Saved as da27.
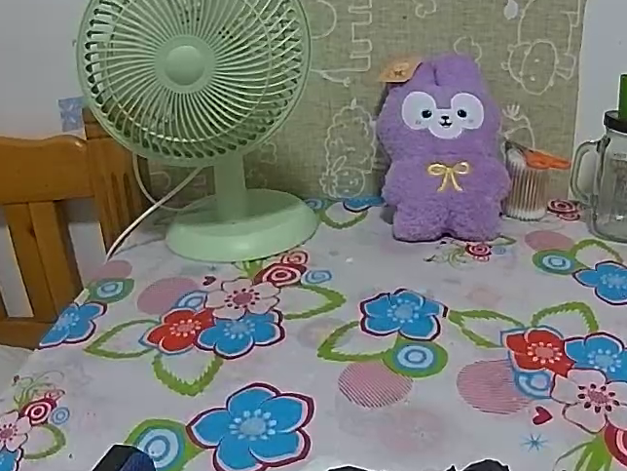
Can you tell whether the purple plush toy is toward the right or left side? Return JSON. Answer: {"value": "right"}
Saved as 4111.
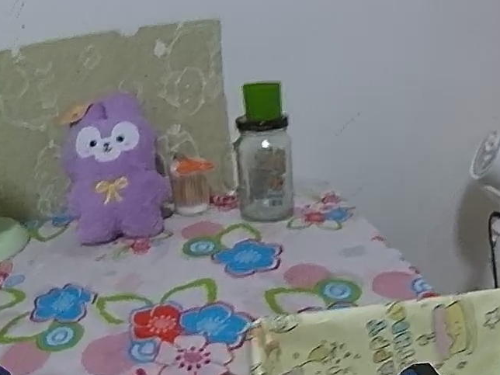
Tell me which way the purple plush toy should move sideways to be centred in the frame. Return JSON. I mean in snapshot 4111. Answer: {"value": "right"}
